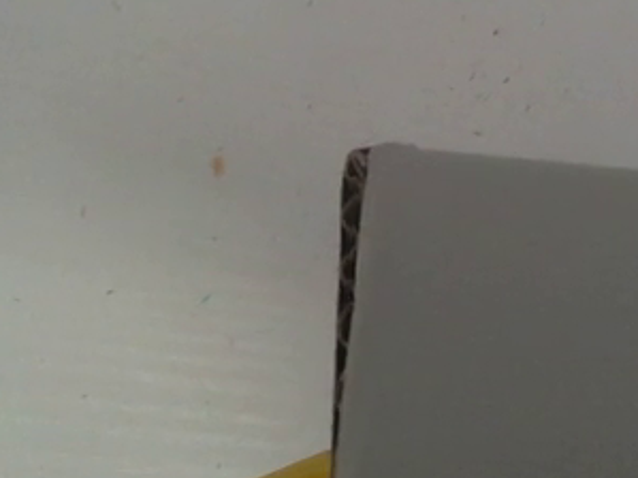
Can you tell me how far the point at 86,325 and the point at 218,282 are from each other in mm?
24

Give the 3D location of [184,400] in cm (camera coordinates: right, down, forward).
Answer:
(-2.4, 2.9, 15.4)

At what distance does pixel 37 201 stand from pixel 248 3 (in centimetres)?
5.1

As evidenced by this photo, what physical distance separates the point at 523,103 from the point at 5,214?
9.7 centimetres

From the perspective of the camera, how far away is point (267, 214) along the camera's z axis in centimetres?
15.3

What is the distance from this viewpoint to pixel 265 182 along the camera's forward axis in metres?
0.153

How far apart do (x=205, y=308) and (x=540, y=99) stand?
75mm

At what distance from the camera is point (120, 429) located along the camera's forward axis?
0.501 feet

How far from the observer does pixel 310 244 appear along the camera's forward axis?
0.155 metres

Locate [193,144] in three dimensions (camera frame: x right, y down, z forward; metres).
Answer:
(-0.022, -0.017, 0.150)

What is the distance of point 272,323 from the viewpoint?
155 mm

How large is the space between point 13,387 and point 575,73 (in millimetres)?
119

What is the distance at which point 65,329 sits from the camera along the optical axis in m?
0.149

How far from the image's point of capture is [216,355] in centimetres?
15.4

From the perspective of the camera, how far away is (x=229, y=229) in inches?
6.00

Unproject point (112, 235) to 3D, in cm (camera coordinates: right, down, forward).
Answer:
(-3.6, -0.1, 14.9)

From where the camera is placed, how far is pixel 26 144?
0.146 metres

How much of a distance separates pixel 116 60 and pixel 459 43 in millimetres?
63
